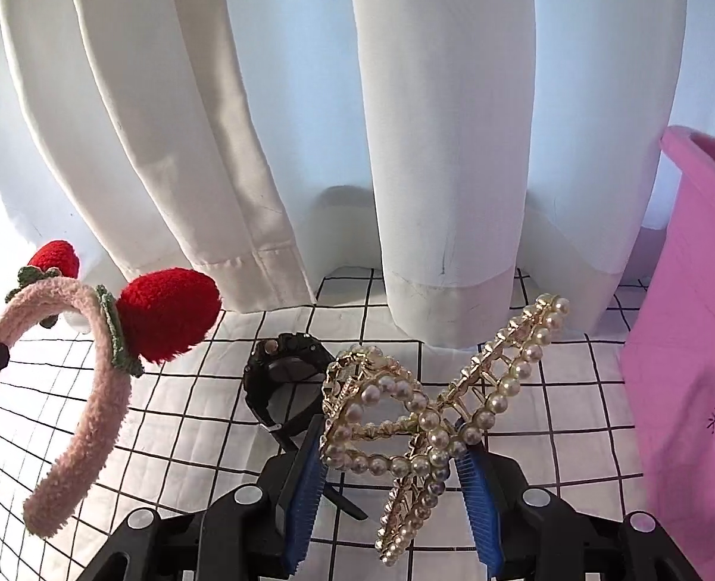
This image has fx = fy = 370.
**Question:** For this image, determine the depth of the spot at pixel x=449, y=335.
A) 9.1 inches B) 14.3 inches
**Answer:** A)

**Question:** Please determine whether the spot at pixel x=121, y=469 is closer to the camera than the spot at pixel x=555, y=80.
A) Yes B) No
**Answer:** B)

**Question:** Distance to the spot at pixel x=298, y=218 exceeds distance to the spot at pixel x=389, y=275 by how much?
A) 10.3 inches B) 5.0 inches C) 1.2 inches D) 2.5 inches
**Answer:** D)

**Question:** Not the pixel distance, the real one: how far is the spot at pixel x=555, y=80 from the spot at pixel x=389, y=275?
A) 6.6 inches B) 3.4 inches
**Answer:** A)

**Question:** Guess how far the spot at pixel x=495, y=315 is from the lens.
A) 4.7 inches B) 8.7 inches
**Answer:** B)

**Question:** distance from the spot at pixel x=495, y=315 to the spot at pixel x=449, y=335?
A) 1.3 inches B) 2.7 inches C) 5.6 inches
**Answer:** A)

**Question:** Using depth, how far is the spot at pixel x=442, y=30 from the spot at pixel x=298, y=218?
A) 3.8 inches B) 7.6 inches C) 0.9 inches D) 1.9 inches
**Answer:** B)

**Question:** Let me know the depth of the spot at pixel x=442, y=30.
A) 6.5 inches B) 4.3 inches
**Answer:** B)

